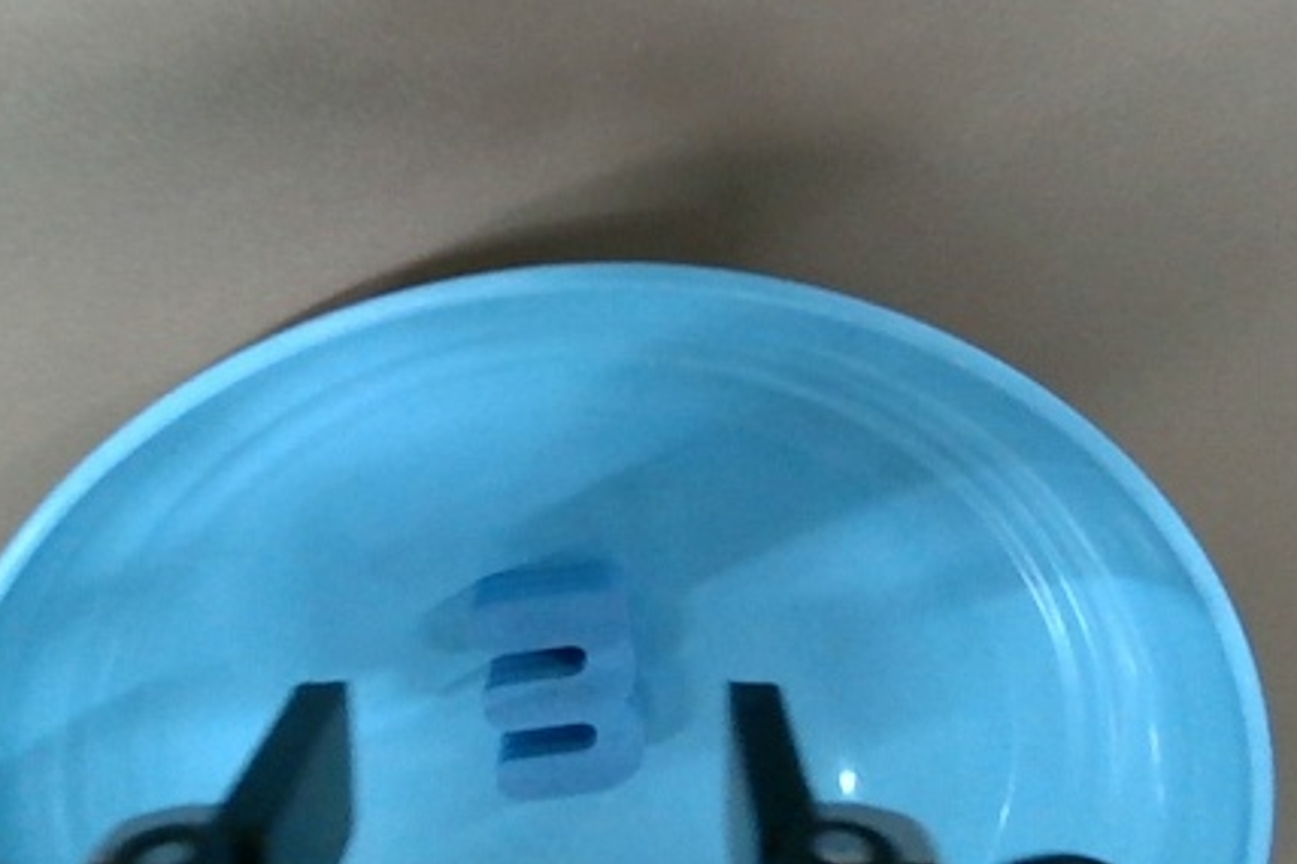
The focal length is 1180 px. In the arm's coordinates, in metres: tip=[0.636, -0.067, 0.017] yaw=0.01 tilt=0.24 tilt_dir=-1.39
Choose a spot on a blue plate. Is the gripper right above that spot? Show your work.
Blue plate: pixel (837, 510)
Going straight down, the gripper lands at: (536, 697)
Error right in the picture ≈ 0.046 m
Error up in the picture ≈ 0.025 m
Picture right, in the arm's axes = (cos(yaw), sin(yaw)) = (cos(0.01), sin(0.01)) = (1.000, 0.010)
Picture up, in the arm's axes = (-sin(yaw), cos(yaw)) = (-0.010, 1.000)
Move = error right · picture right + error up · picture up = 0.046 · (1.000, 0.010) + 0.025 · (-0.010, 1.000) = (0.046, 0.025) m
Goal = tip + move = (0.636, -0.067) + (0.046, 0.025) = (0.682, -0.042) m
Distance to move = √(0.046² + 0.025²) = 0.052 m
Lined up (within 0.02 m)? 0.052 ≥ 0.02, so no
